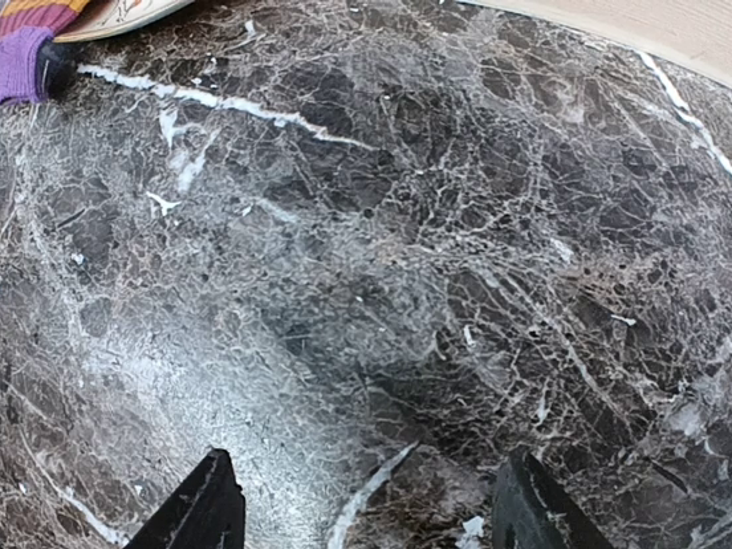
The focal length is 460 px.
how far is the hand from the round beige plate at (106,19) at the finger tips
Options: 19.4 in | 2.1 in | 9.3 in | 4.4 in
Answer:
9.3 in
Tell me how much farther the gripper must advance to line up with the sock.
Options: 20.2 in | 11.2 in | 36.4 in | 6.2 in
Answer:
6.2 in
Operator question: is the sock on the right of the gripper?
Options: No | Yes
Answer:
No
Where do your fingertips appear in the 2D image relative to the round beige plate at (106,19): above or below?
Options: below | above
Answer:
below
